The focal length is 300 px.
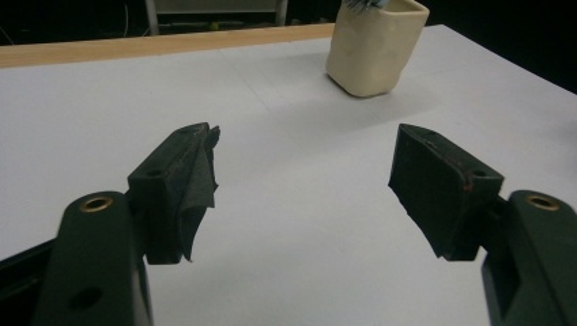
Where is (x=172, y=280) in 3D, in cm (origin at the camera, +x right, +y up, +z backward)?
(-7.5, -7.5, -18.9)

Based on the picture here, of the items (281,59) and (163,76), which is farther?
(281,59)

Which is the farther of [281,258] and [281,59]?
[281,59]

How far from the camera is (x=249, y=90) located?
35.8 centimetres

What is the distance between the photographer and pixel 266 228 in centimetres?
22.7

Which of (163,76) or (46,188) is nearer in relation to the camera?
(46,188)

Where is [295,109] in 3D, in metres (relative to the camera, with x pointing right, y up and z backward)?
(0.008, 0.063, -0.346)

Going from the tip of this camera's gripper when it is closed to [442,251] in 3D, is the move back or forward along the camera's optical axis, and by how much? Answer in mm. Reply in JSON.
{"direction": "back", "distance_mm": 23}

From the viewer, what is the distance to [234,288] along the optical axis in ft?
0.630

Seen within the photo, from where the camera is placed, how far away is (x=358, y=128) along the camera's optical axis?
13.32 inches

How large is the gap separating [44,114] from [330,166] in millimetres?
273

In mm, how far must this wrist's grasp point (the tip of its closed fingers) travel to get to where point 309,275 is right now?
130

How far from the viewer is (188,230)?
87 mm

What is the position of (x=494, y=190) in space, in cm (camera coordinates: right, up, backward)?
(5.3, -0.7, -7.6)

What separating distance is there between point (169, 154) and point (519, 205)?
0.091 meters

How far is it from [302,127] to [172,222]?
0.257m

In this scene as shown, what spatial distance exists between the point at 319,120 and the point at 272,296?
0.204 m

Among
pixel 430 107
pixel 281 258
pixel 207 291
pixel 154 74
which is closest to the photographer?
pixel 207 291

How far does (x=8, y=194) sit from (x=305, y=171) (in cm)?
22.8

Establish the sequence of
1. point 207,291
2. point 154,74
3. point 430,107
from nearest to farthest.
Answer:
point 207,291
point 154,74
point 430,107

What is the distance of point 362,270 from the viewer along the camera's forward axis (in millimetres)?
215

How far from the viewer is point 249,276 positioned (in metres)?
0.199

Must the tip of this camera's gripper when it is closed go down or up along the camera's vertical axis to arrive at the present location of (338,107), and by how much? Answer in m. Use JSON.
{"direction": "up", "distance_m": 0.063}

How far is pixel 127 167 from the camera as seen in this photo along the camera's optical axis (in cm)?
24.6

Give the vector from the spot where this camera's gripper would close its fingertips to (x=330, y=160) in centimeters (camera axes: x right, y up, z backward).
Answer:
(3.6, -0.2, -18.5)

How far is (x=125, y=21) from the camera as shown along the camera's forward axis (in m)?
1.507

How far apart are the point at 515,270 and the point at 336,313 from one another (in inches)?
5.82
